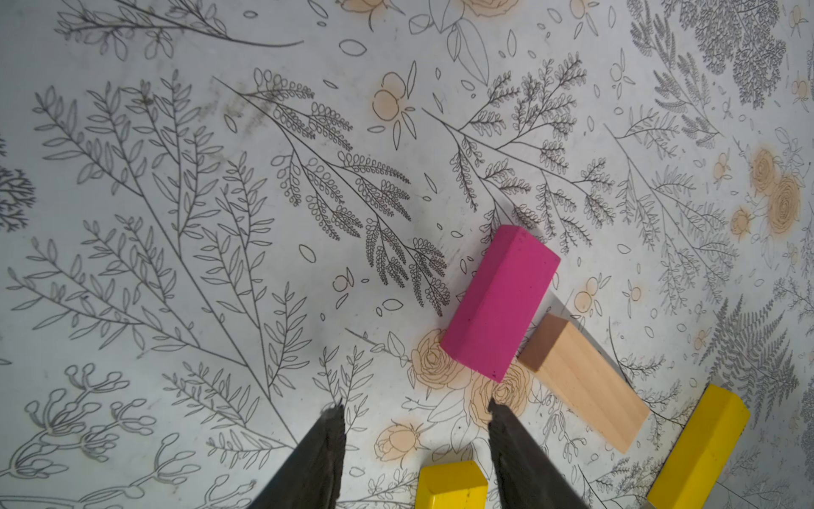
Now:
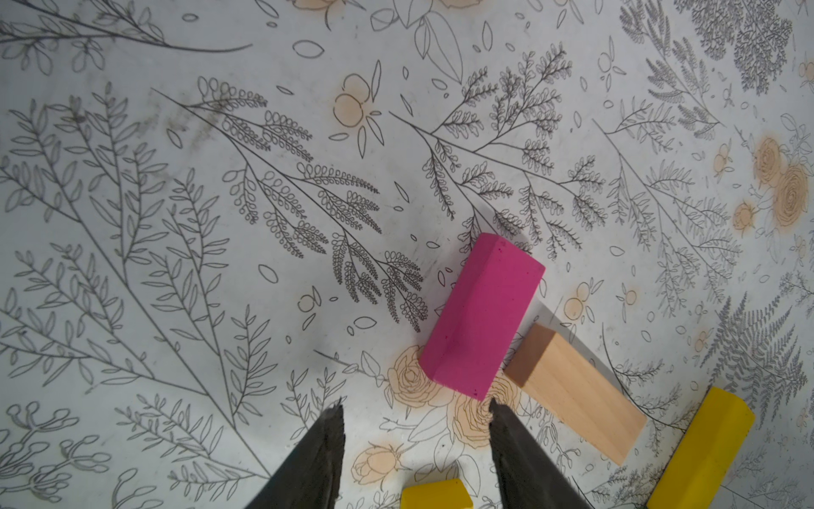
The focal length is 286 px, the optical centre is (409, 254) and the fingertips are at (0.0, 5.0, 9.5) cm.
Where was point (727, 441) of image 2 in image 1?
[724, 436]
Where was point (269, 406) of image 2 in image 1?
[301, 380]
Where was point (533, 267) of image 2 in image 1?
[550, 257]
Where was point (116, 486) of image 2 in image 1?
[159, 449]
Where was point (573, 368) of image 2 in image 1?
[584, 357]
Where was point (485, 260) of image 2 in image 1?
[504, 250]
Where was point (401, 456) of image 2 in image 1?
[420, 435]
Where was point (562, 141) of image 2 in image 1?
[576, 142]
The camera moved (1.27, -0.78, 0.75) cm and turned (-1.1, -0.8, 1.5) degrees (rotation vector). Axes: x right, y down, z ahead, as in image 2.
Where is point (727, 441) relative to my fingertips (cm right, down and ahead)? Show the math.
Same point in image 1: (724, 436)
Lens distortion: small
With the camera's turn undone = (724, 436) rotated by (1.1, 0.8, -1.5) degrees = (734, 423)
Disparity in y = 423 - 441 = -18 px
Pixels from centre = 423 - 254 = 169 px
Depth = (focal length * move down - pixels from centre * move ahead) / disparity = (286 * (-0.78) - 169 * 0.75) / (-18) = (-223.08 - 126.75) / (-18) = -349.83 / (-18) = 19.4 cm
Right of the camera ~ 21.7 cm
Down from the camera ~ 11.9 cm
From the fingertips = (right, down, depth) - fingertips = (21.7, 11.9, 19.4) - (0.0, 5.0, 9.5) = (21.7, 6.9, 9.9) cm
Between the fingers? no
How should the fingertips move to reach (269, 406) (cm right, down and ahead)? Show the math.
Same point in image 1: (301, 380)
Lens distortion: small
With the camera's turn undone = (301, 380) rotated by (1.1, 0.8, -1.5) degrees = (310, 376)
Disparity in x = 310 - 269 = 41 px
Pixels from centre = 310 - 409 = -99 px
Depth = (focal length * move right - pixels from centre * move ahead) / disparity = (286 * 1.27 - (-99) * 0.75) / 41 = (363.22 - (-74.25)) / 41 = 437.47 / 41 = 10.7 cm
Right of the camera ~ -5.3 cm
Down from the camera ~ 5.3 cm
From the fingertips = (right, down, depth) - fingertips = (-5.3, 5.3, 10.7) - (0.0, 5.0, 9.5) = (-5.3, 0.3, 1.2) cm
Between the fingers? no
